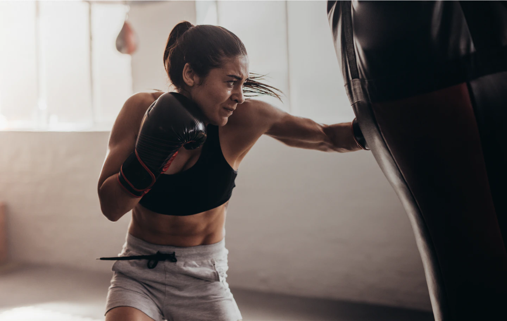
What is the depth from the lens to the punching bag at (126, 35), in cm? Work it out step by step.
Edges: (126, 20), (127, 54)
True size across the line of sight ≈ 24.8 cm
Apparent size = √((127 − 126)² + (54 − 20)²) = 34 px
Focal length ≈ 380 px
Distance = focal length × true size / apparent size = 380 × 24.8 / 34 = 277.2 cm
